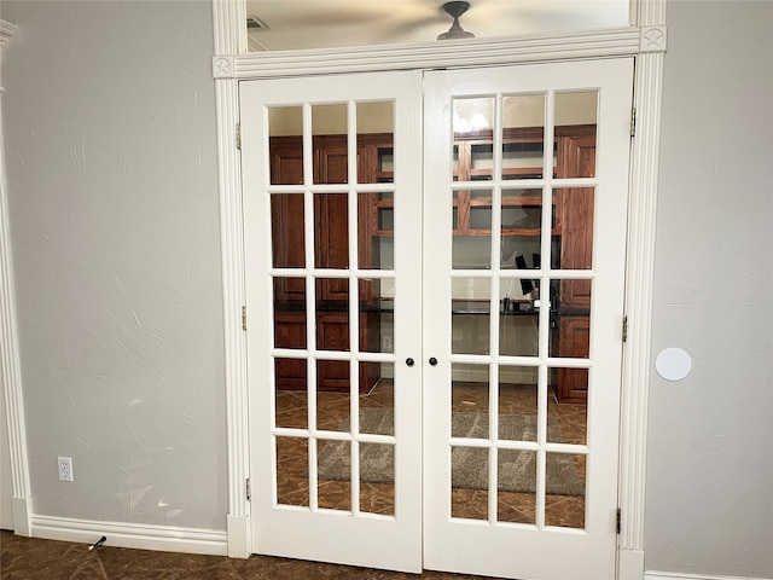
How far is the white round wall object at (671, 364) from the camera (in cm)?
209.4
